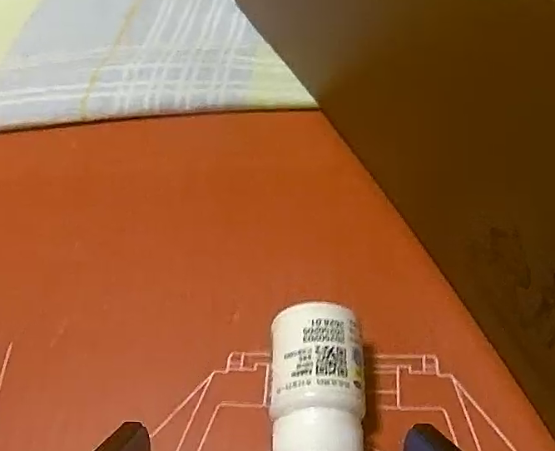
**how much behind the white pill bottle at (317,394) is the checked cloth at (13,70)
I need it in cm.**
About 14.7 centimeters

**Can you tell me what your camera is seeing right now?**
A small white bottle with a printed label lies on an orange-red surface with pale line markings, with a checked cloth behind it and a dark brown surface at the right.

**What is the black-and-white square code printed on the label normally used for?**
Being scanned to read information

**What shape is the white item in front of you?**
It is roughly cylindrical.

